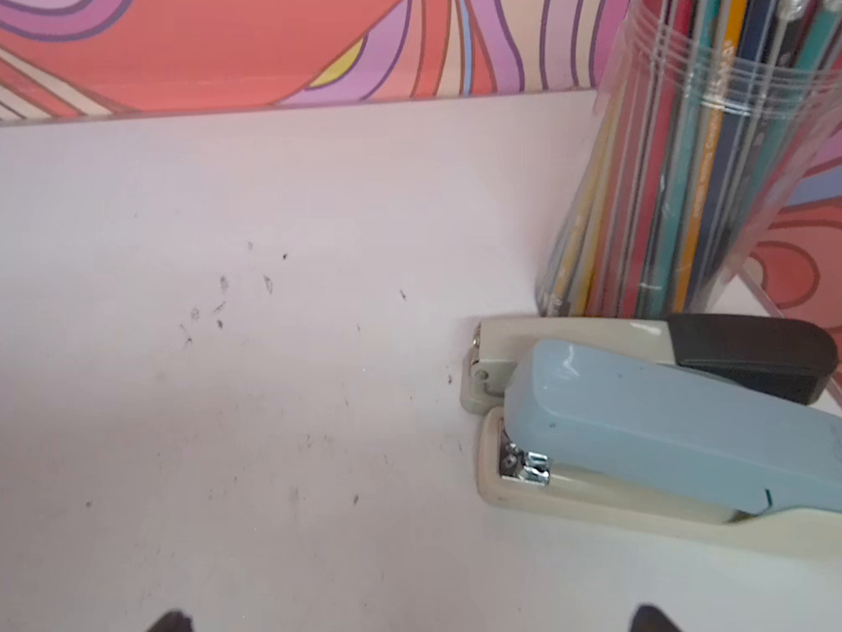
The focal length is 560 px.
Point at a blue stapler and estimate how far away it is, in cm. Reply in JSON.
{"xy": [618, 439], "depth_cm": 20.2}
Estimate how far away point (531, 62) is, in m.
0.474
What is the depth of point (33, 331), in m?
0.284
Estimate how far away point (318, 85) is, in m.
0.452
